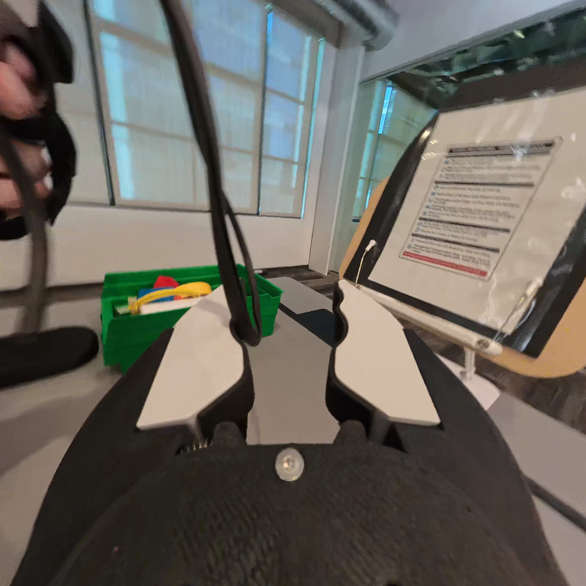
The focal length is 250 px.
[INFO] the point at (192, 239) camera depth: 280 cm
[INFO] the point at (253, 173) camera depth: 302 cm
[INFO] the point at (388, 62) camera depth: 265 cm
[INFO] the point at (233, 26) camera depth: 241 cm
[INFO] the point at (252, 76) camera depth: 266 cm
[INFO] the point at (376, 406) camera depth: 6 cm
